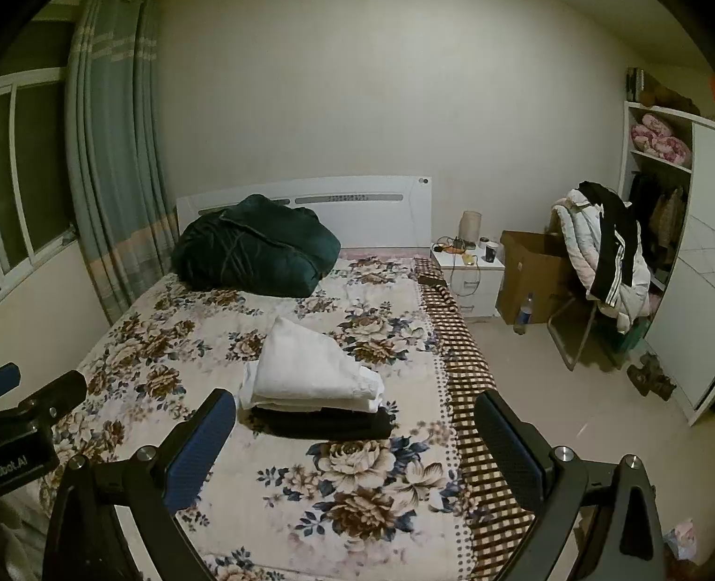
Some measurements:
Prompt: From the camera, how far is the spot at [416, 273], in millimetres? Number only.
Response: 1553

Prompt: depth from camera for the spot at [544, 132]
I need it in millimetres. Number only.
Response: 1530

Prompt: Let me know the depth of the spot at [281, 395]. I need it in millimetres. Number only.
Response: 634

